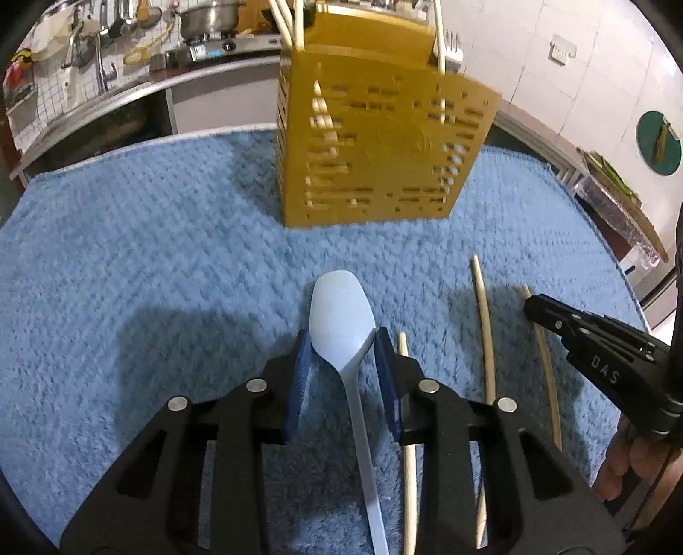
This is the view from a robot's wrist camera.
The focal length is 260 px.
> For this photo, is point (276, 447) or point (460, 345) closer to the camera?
Point (276, 447).
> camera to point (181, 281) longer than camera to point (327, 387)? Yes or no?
Yes.
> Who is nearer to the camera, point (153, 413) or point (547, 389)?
Point (153, 413).
